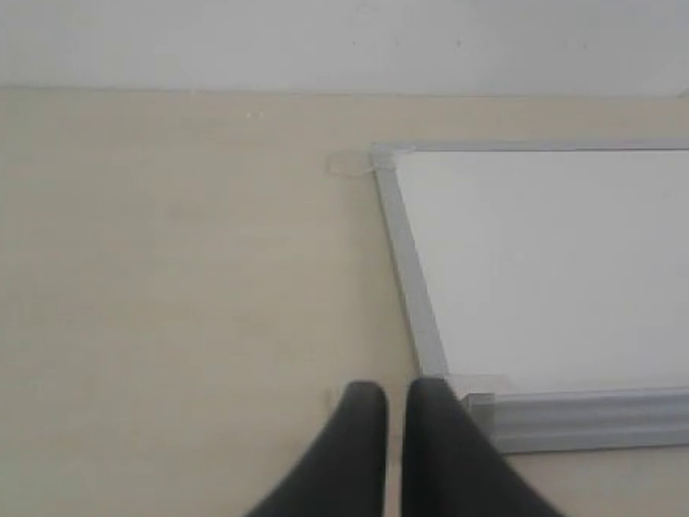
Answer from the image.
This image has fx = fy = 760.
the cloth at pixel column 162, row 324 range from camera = not in this picture
